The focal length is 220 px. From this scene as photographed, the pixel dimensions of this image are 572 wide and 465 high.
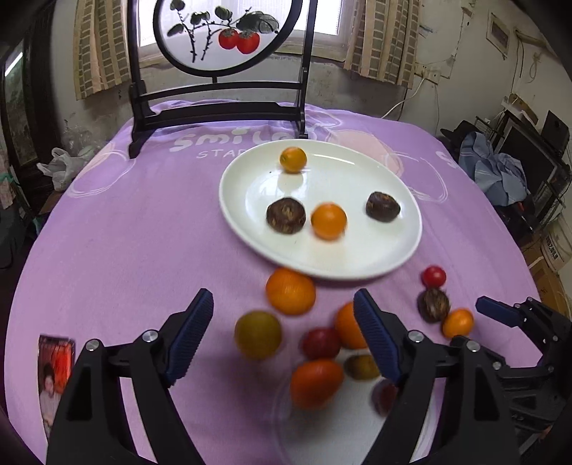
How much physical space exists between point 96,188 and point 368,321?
0.412 m

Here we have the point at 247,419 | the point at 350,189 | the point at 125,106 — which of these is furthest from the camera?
the point at 125,106

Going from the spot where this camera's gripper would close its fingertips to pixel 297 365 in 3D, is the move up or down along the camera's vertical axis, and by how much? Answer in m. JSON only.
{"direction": "down", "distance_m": 0.073}

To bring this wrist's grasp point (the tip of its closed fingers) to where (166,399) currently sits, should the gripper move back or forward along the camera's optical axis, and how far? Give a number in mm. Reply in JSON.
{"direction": "back", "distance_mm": 87}

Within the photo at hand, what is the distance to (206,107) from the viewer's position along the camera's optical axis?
36.9cm

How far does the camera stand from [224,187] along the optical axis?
0.796 ft

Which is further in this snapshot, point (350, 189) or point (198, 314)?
point (350, 189)

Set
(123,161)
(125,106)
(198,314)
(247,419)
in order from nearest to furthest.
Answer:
(198,314), (247,419), (123,161), (125,106)

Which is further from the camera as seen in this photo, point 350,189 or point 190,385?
point 350,189

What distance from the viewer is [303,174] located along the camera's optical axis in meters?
0.312

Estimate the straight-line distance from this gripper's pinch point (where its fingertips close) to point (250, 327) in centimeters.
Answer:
4.4

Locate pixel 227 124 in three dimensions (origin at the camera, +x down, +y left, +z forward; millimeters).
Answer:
(-235, 118, 415)

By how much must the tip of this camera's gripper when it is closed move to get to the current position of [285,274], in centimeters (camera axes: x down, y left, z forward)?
(-0.3, -0.2, 4.5)

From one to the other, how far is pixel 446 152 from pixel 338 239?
504mm

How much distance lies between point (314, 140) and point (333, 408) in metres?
0.361

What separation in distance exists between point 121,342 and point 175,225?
0.147 metres

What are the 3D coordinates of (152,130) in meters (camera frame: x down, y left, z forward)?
(-0.239, 0.298, 0.396)

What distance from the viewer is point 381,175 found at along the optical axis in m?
0.309

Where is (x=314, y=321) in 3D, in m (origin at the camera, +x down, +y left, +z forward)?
(0.077, -0.029, 0.186)

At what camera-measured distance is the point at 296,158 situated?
296mm

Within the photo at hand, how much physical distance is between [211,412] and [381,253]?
232mm

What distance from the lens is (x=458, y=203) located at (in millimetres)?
317

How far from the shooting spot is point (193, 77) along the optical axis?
761mm

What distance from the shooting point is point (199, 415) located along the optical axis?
4.78 inches

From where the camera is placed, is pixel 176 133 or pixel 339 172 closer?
pixel 339 172

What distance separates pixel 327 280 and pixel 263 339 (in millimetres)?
95

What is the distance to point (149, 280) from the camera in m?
0.192
